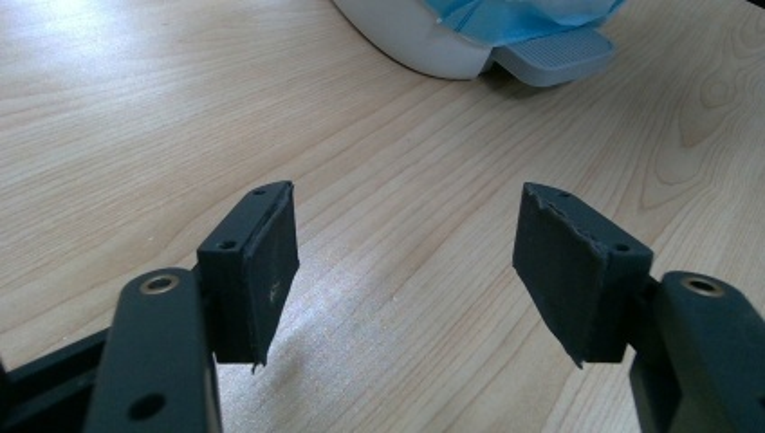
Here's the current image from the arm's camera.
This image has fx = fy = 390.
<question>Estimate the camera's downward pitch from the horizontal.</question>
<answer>Around 55°.</answer>
